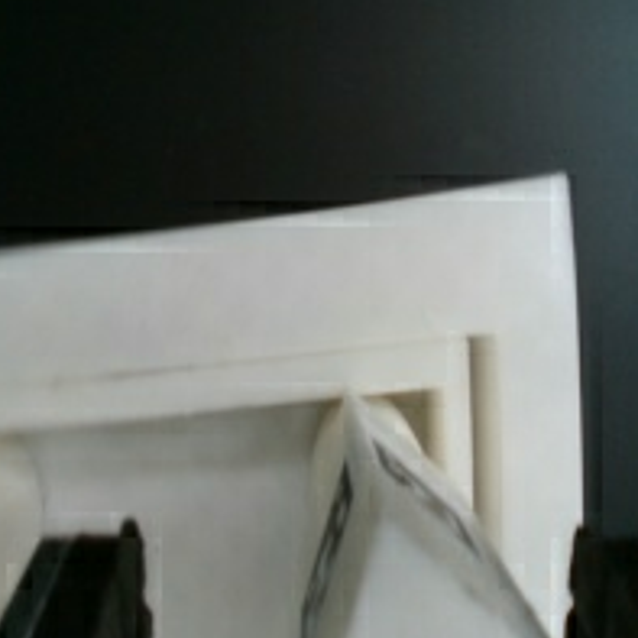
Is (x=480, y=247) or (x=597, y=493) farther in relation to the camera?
(x=597, y=493)

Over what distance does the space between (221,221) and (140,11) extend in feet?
0.138

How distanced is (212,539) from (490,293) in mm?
89

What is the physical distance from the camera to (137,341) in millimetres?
125

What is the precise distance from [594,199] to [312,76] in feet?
0.283

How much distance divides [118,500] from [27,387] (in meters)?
0.035

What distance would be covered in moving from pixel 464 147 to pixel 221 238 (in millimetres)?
74

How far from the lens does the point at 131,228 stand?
15.2cm

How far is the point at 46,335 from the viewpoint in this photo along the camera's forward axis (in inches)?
5.01

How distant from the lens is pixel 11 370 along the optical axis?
0.128 m

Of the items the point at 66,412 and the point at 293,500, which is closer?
the point at 66,412

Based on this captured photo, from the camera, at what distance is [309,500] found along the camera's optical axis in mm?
154

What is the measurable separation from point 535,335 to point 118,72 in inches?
4.84

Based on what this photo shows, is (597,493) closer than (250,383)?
No

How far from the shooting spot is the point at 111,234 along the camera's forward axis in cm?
15.3

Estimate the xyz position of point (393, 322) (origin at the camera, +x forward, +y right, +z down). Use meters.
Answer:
(0.124, 0.018, 0.000)

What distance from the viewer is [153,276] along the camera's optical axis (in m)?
0.125

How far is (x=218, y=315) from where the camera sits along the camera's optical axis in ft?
0.408

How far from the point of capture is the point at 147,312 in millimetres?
125

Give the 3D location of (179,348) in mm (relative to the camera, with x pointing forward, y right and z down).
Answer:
(125, -34, 4)

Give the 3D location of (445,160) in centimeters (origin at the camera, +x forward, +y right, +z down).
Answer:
(15.2, 3.8, -2.7)
